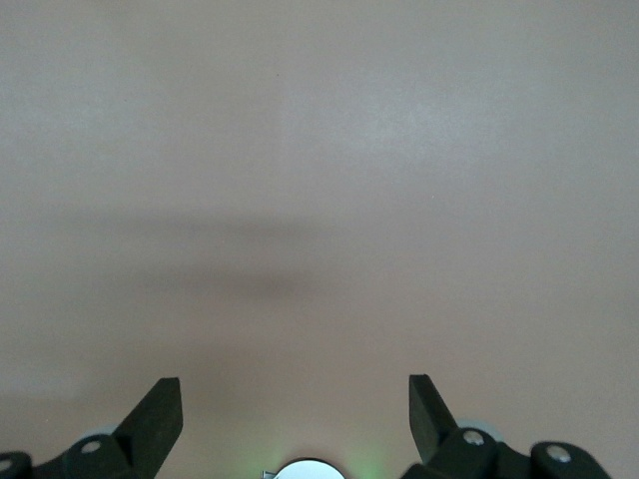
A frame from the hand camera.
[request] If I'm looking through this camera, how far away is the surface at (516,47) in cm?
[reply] 56.3
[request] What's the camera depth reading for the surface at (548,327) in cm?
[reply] 63.9
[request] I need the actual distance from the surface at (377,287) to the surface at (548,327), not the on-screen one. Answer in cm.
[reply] 29.3
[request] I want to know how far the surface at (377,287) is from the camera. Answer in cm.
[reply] 64.1
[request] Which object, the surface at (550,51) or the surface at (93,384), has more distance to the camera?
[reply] surface at (93,384)
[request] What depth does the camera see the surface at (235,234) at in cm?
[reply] 63.6
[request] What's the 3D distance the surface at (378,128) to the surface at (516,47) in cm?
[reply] 23.0
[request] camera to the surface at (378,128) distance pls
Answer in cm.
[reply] 59.4
